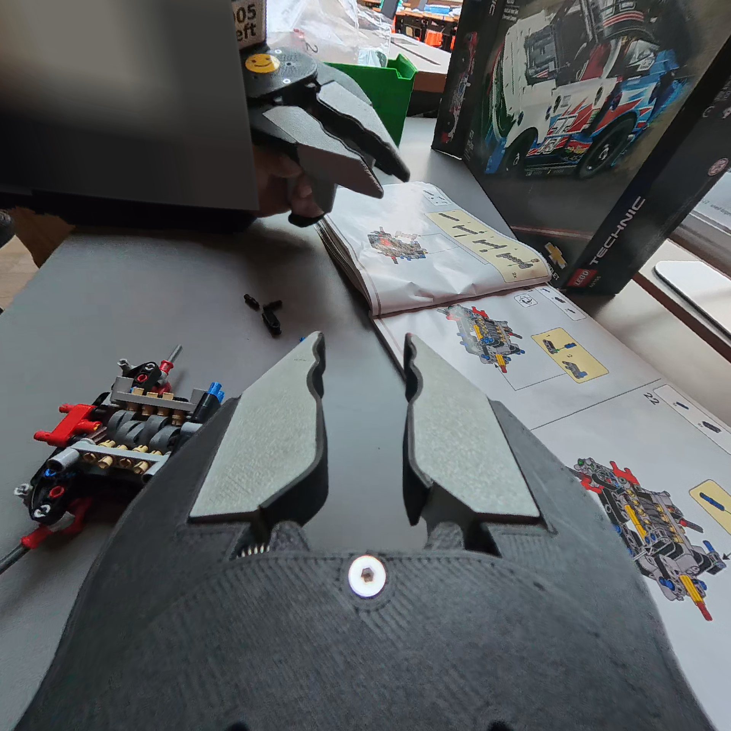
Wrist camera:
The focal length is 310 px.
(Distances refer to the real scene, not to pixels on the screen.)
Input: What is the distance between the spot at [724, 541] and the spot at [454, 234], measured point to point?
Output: Roughly 323 millimetres.
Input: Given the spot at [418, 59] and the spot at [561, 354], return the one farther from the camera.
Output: The spot at [418, 59].
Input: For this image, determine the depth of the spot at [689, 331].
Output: Roughly 283 millimetres.
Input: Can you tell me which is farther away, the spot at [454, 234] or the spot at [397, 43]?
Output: The spot at [397, 43].
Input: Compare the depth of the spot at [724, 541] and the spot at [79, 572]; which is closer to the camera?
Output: The spot at [79, 572].
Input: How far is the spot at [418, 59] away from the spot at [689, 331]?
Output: Roughly 938 millimetres.
